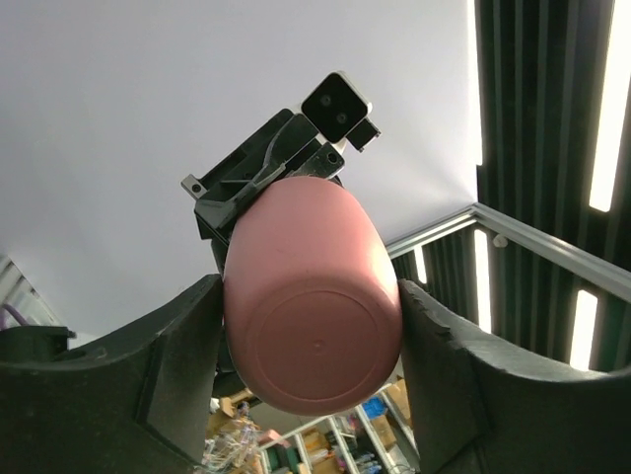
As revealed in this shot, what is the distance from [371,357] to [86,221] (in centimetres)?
69.4

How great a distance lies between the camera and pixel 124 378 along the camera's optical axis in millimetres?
65

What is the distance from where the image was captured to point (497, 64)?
7.862 feet

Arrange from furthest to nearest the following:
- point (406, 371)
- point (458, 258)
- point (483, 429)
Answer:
point (458, 258) > point (406, 371) > point (483, 429)

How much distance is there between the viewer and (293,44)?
0.64 metres

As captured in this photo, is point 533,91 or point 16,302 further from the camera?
point 533,91

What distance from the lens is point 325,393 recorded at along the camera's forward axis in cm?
11.7

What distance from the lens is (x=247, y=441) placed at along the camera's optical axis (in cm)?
378.1

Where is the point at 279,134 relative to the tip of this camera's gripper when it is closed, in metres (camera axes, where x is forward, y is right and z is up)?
(0.105, -0.023, 0.089)

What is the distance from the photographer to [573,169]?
7.240 feet

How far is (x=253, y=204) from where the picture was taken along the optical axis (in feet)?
0.60

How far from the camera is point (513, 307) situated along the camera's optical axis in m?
3.17

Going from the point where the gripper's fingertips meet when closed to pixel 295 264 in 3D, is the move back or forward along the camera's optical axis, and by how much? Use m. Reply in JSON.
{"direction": "back", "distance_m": 0.040}

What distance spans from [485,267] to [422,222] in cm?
253.5

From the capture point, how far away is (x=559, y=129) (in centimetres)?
224.6

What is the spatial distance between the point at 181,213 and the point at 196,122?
169 millimetres

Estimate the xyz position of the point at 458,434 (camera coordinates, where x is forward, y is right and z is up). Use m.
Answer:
(0.083, 0.031, -0.042)

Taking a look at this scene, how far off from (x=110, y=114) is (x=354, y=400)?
642 millimetres

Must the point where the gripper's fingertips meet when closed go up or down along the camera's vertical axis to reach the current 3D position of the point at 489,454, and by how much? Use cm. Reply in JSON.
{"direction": "down", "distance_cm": 2.1}

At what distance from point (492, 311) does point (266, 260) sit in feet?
11.85

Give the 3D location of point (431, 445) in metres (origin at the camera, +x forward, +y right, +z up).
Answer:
(0.102, 0.031, -0.055)

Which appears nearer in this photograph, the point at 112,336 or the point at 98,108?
the point at 112,336

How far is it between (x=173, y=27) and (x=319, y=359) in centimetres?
63.1

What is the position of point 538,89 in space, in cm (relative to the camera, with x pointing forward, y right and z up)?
(219.0, 127.8, 87.1)

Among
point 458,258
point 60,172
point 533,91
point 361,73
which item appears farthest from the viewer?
point 458,258

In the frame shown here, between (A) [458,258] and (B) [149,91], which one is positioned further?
(A) [458,258]

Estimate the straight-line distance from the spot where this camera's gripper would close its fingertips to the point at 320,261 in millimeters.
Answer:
42
